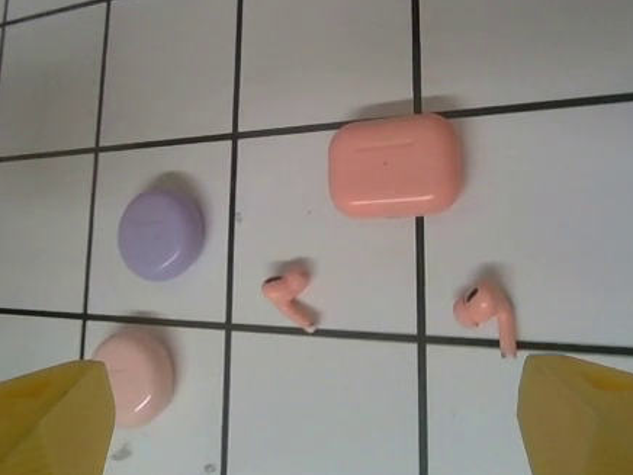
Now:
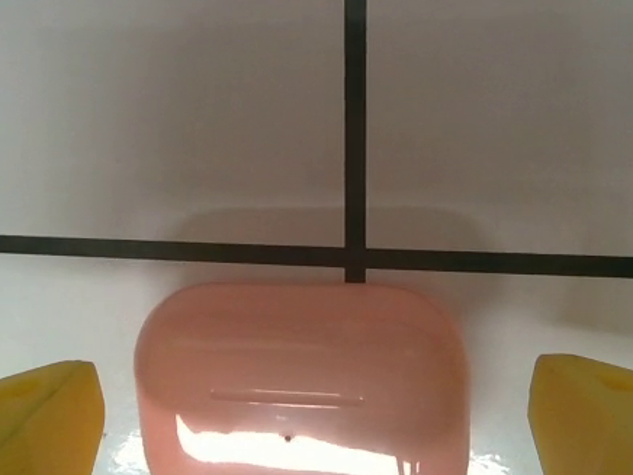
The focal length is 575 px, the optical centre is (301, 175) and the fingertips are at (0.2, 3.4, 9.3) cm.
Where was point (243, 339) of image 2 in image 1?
[369, 130]
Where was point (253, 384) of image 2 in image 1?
[373, 143]
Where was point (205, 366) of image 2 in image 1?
[354, 142]
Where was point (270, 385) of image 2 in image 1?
[379, 144]
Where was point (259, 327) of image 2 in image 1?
[375, 126]
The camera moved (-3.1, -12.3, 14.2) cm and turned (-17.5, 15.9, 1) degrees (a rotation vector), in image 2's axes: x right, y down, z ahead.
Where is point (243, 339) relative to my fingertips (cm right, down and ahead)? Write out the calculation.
Match in image 1: (369, 130)
Lens distortion: small
Corrected for the turn = (369, 130) rotated by (17.5, -15.9, -1) degrees = (204, -59)
Disparity in y = -59 - 339 = -398 px
Pixels from centre = -59 - 175 = -234 px
Depth = (focal length · move down - pixels from centre · move ahead) / disparity = (575 · (-12.3) - (-234) · 14.2) / (-398) = (-7072.5 - (-3322.8)) / (-398) = -3749.7 / (-398) = 9.4 cm
Right of the camera = (x - centre x) · depth / focal length = (243 - 301) · 9.4 / 575 = -0.9 cm
Down from the camera = (y - centre y) · depth / focal length = (339 - 175) · 9.4 / 575 = 2.7 cm
From the fingertips = (right, down, depth) - fingertips = (-0.9, 2.7, 9.4) - (0.2, 3.4, 9.3) = (-1.1, -0.7, 0.1) cm
Is that point where the fingertips would close? yes
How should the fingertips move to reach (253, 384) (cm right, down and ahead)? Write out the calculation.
Match in image 1: (373, 143)
Lens distortion: small
Corrected for the turn = (373, 143) rotated by (17.5, -15.9, -1) degrees = (208, -44)
Disparity in y = -44 - 384 = -428 px
Pixels from centre = -44 - 175 = -219 px
Depth = (focal length · move down - pixels from centre · move ahead) / disparity = (575 · (-12.3) - (-219) · 14.2) / (-428) = (-7072.5 - (-3109.8)) / (-428) = -3962.7 / (-428) = 9.3 cm
Right of the camera = (x - centre x) · depth / focal length = (253 - 301) · 9.3 / 575 = -0.8 cm
Down from the camera = (y - centre y) · depth / focal length = (384 - 175) · 9.3 / 575 = 3.4 cm
From the fingertips = (right, down, depth) - fingertips = (-0.8, 3.4, 9.3) - (0.2, 3.4, 9.3) = (-1.0, 0.0, 0.0) cm
Is that point where the fingertips would close? yes
